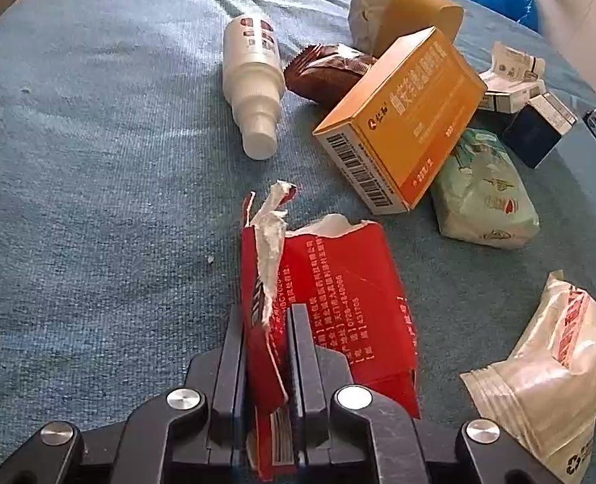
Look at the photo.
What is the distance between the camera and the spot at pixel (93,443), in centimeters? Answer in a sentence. Along the camera's viewing axis, the spot at pixel (93,443) is 7.0 centimeters out.
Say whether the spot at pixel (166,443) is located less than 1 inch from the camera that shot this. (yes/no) no
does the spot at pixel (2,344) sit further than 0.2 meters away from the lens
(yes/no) no
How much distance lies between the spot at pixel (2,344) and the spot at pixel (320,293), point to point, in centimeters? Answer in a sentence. The spot at pixel (2,344) and the spot at pixel (320,293) are 9.9 centimeters apart.
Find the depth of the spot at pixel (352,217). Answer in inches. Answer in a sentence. In camera coordinates, the spot at pixel (352,217) has a depth of 6.8 inches.
